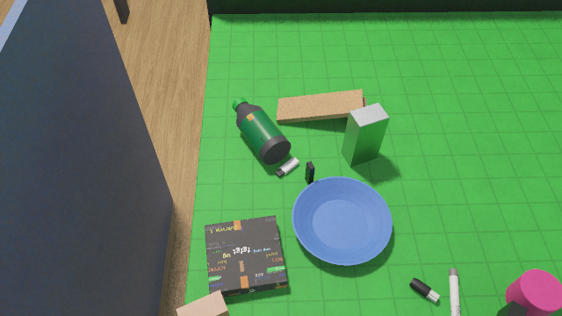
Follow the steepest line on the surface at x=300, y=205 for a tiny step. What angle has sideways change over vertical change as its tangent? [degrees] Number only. 56
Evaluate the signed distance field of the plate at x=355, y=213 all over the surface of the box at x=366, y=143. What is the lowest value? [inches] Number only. 1.5
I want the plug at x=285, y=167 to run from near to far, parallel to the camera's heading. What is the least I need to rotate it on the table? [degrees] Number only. 45
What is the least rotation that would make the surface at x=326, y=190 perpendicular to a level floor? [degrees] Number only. 57
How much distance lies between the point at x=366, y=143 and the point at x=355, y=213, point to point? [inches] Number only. 4.8
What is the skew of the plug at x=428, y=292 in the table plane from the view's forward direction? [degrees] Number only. 52
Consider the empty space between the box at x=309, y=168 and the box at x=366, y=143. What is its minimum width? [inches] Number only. 3.1
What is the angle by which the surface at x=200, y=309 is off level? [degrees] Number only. 0
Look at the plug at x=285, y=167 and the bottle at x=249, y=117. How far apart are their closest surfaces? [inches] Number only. 0.4
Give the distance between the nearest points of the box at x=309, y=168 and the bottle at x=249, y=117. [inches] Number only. 2.2
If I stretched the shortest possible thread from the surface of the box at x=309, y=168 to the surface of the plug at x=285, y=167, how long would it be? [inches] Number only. 1.1
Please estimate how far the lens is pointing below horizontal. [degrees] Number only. 54
